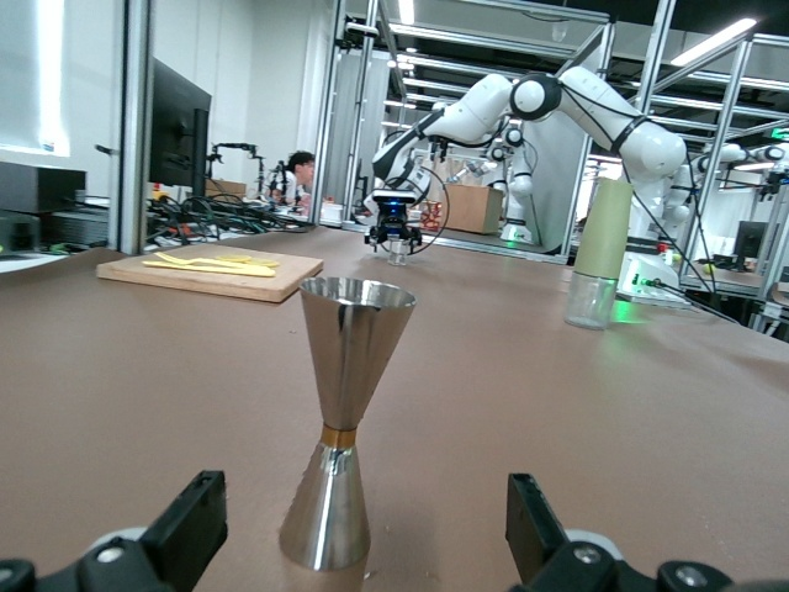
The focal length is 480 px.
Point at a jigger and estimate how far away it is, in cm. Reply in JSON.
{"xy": [358, 317], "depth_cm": 17.3}
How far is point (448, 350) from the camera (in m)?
0.526
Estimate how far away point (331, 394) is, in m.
0.192
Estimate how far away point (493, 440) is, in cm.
33.1
